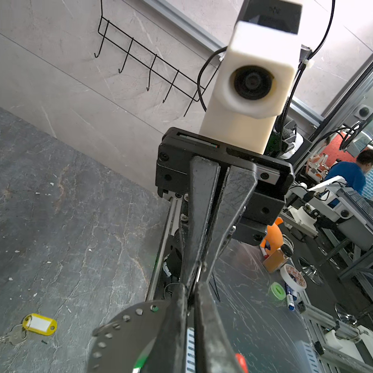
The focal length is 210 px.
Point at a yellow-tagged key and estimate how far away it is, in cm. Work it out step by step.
Location: (40, 323)
Opposite edges: (23, 319), (55, 330)
Size in the image = √((55 - 23)² + (330 - 319)²) = 34 px
True size ≈ 5.0 cm
Depth = focal length · true size / size in the image = 210 · 5.0 / 34 = 30.9 cm
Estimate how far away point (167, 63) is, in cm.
62.5
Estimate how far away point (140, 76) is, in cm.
64.6
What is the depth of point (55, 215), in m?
0.48
